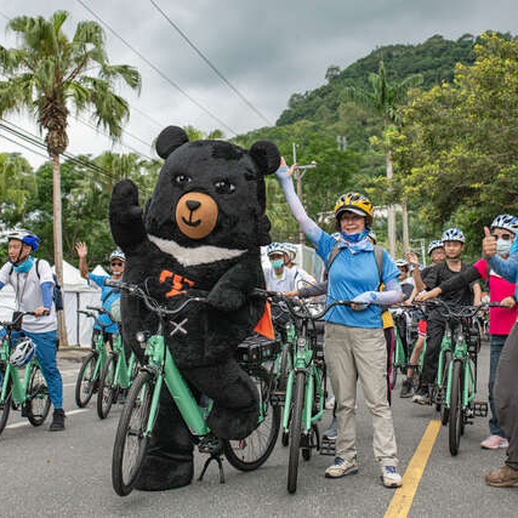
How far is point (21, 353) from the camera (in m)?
6.52
